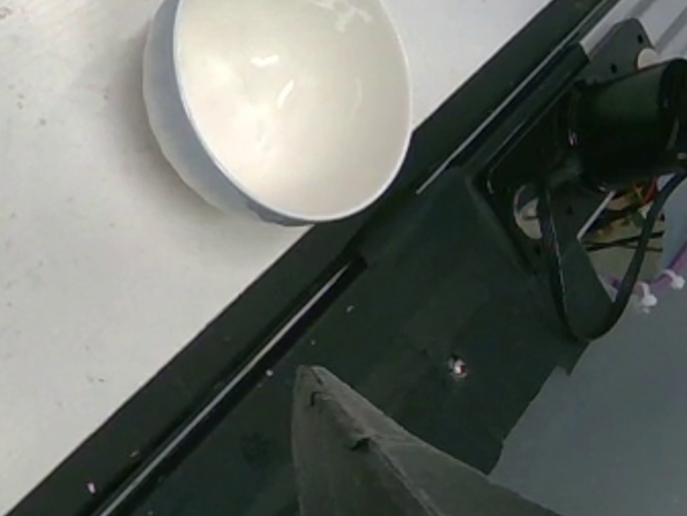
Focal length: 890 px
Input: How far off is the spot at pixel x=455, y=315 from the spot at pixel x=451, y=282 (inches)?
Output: 0.7 in
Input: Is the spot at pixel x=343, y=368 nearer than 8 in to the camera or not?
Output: no
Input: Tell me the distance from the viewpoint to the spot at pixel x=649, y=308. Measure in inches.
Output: 23.7 in
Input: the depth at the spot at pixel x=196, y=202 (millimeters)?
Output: 387 mm
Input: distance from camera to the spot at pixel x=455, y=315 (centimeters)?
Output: 48.5 cm
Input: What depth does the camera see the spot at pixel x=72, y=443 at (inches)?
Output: 13.1 in
